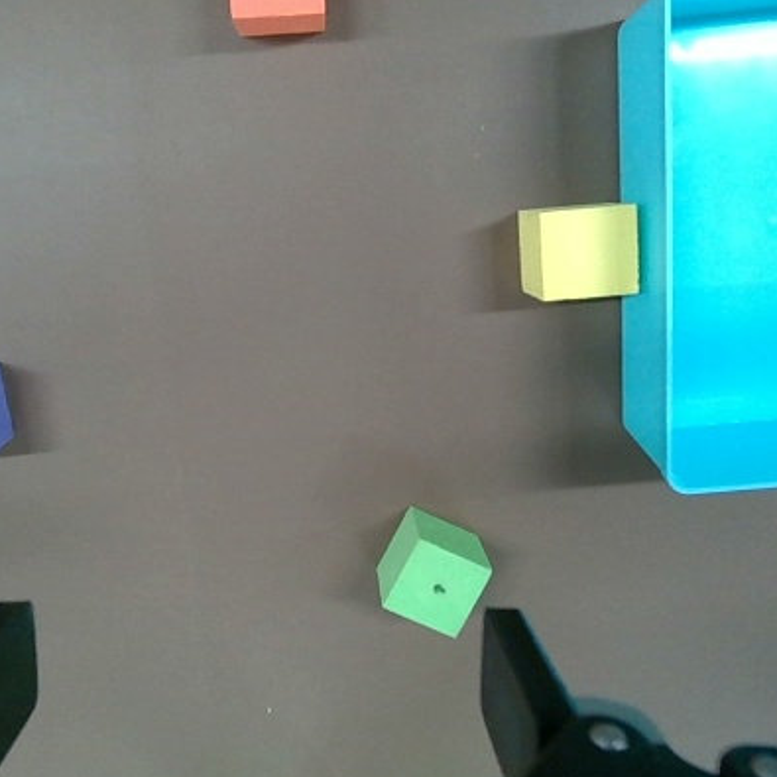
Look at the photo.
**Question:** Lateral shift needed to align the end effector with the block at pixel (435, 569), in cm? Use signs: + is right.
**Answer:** 10.0

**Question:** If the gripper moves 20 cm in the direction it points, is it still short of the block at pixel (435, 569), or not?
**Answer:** Yep.

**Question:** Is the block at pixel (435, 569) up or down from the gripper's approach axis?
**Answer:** down

